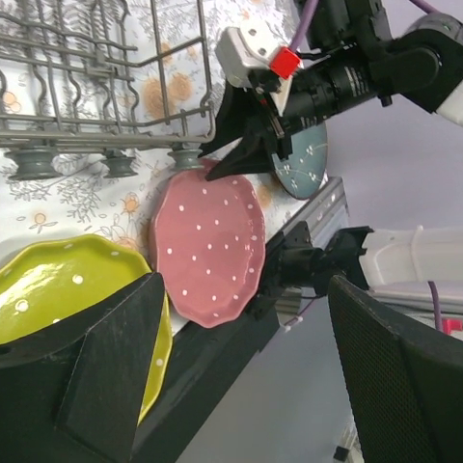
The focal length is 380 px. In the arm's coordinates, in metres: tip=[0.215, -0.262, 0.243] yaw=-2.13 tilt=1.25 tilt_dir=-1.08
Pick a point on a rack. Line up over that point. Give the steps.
Rack: pixel (76, 58)
Going straight down, the gripper lands at: (5, 274)
Error right in the picture ≈ 0.049 m
Error up in the picture ≈ 0.187 m
Picture right, in the arm's axes = (cos(yaw), sin(yaw)) = (cos(-2.13), sin(-2.13)) = (-0.531, -0.848)
Picture up, in the arm's axes = (-sin(yaw), cos(yaw)) = (0.848, -0.531)
Move = error right * picture right + error up * picture up = 0.049 * (-0.531, -0.848) + 0.187 * (0.848, -0.531) = (0.133, -0.141) m
Goal = tip + move = (0.215, -0.262) + (0.133, -0.141) = (0.348, -0.403) m
Length of the move = sqrt(0.133^2 + (-0.141)^2) = 0.194 m
Already lined up (within 0.02 m)? 0.194 >= 0.02, so no
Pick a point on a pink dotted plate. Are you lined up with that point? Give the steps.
Pink dotted plate: pixel (207, 226)
Going straight down, the gripper lands at: (5, 274)
Error right in the picture ≈ 0.223 m
Error up in the picture ≈ 0.056 m
Picture right, in the arm's axes = (cos(yaw), sin(yaw)) = (cos(-2.13), sin(-2.13)) = (-0.531, -0.848)
Picture up, in the arm's axes = (-sin(yaw), cos(yaw)) = (0.848, -0.531)
Move = error right * picture right + error up * picture up = 0.223 * (-0.531, -0.848) + 0.056 * (0.848, -0.531) = (-0.071, -0.219) m
Goal = tip + move = (0.215, -0.262) + (-0.071, -0.219) = (0.144, -0.481) m
Length of the move = sqrt((-0.071)^2 + (-0.219)^2) = 0.230 m
Lined up (within 0.02 m)? 0.230 >= 0.02, so no
